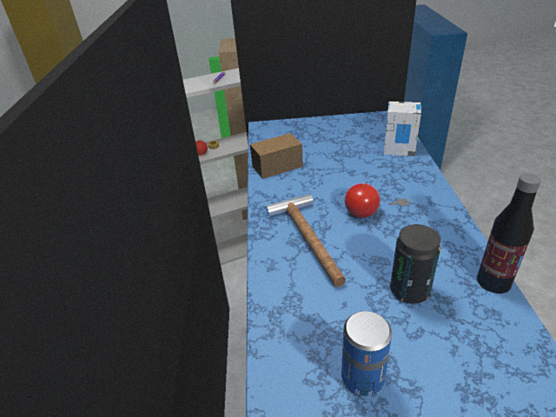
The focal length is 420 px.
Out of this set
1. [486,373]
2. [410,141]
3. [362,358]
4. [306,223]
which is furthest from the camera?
[410,141]

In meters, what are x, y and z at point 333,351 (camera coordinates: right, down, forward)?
(0.091, 0.235, 0.698)

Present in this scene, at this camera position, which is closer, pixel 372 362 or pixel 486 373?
pixel 372 362

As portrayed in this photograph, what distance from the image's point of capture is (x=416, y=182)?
1067 mm

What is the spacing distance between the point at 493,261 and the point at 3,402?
72.3 centimetres

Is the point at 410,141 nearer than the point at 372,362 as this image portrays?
No

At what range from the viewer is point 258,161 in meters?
1.10

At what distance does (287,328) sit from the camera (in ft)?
2.43

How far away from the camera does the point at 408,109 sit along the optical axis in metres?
1.11

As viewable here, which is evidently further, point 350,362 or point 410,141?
point 410,141

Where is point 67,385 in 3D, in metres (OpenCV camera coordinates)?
(-0.245, 0.205, 0.492)

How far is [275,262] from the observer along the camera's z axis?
0.87m

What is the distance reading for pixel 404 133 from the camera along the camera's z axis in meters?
1.13

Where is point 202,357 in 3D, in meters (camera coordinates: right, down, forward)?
(-0.227, 0.449, 1.277)

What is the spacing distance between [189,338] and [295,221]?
0.46m

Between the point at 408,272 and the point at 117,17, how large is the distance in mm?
689

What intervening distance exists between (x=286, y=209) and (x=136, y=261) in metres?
0.36

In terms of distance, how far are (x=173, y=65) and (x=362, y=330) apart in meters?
0.94

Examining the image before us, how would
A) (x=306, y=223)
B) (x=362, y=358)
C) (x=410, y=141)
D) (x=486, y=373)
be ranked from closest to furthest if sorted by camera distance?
(x=362, y=358) < (x=486, y=373) < (x=306, y=223) < (x=410, y=141)

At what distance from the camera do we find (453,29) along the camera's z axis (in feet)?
7.41

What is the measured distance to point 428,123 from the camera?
2.51m

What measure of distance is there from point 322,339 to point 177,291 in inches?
17.93

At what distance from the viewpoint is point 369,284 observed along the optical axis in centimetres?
80.8
